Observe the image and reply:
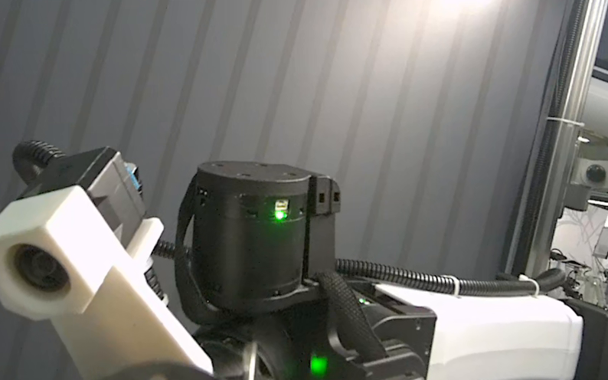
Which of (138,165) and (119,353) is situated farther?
(138,165)

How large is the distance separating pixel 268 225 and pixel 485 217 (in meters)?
0.584

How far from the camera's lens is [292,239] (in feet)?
0.828

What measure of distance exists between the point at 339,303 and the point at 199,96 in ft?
1.411

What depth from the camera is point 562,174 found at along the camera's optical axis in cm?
76.0

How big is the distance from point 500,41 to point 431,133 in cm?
15.9

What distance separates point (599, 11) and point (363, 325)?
2.233ft

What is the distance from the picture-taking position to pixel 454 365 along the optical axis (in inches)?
13.56

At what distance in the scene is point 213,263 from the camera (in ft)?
0.804

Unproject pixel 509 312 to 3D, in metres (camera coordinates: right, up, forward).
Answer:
(0.138, -0.076, 0.389)

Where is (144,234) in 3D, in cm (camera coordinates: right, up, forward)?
(-5.7, -1.4, 18.1)

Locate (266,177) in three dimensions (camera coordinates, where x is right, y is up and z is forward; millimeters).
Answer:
(-20, 7, 254)

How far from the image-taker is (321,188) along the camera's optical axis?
273mm

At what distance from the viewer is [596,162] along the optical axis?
754mm

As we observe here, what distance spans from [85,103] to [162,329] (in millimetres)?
508

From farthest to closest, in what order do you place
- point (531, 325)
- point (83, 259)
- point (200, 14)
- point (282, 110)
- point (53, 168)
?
1. point (282, 110)
2. point (200, 14)
3. point (531, 325)
4. point (53, 168)
5. point (83, 259)

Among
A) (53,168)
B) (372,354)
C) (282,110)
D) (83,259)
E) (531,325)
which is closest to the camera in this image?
(83,259)

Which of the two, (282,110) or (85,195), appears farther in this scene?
(282,110)

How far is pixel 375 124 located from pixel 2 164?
1.576 ft

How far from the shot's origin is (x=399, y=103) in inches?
28.12

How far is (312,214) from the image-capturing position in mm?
268

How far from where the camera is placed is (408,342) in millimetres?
303

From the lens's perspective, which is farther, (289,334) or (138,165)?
(138,165)
